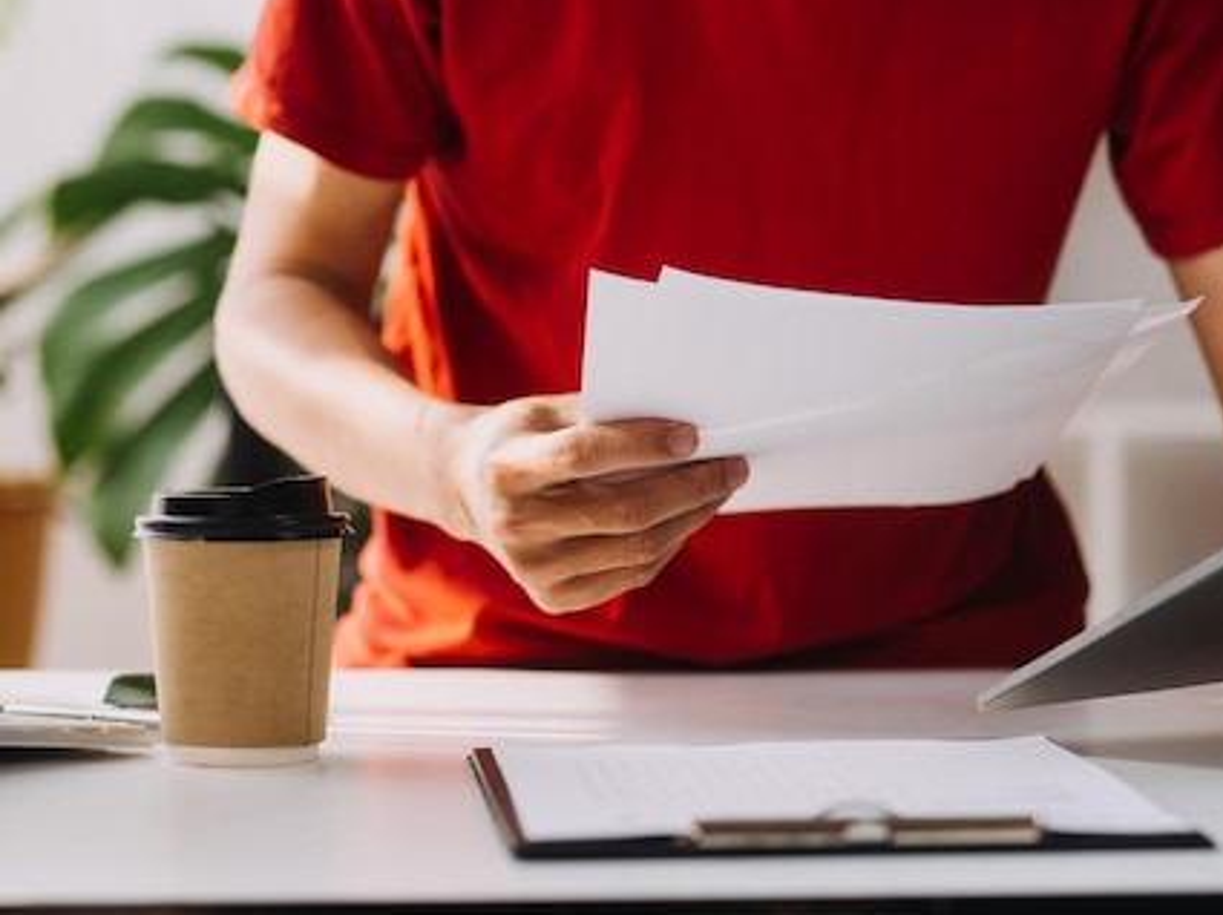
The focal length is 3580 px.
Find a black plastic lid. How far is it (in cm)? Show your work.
Location: (246, 513)
Opposite edges: (139, 516), (346, 513)
Size in pixels = sqrt((346 - 139)^2 + (516 - 513)^2) = 207 px
True size ≈ 8.3 cm
Distance from the camera = focal length * true size / size in pixels = 3580 * 8.3 / 207 = 143.5 cm
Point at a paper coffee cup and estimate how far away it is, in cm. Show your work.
Location: (243, 620)
Opposite edges: (237, 763), (248, 487)
Size in pixels = sqrt((248 - 237)^2 + (763 - 487)^2) = 276 px
True size ≈ 11.1 cm
Distance from the camera = focal length * true size / size in pixels = 3580 * 11.1 / 276 = 144.0 cm
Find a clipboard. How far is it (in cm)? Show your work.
Location: (815, 801)
Opposite edges: (482, 789), (1207, 841)
Size in pixels = sqrt((1207 - 482)^2 + (841 - 789)^2) = 727 px
True size ≈ 26.4 cm
Distance from the camera = focal length * true size / size in pixels = 3580 * 26.4 / 727 = 130.0 cm
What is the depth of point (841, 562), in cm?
189.4
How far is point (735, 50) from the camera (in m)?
1.86
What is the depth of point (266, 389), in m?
1.80
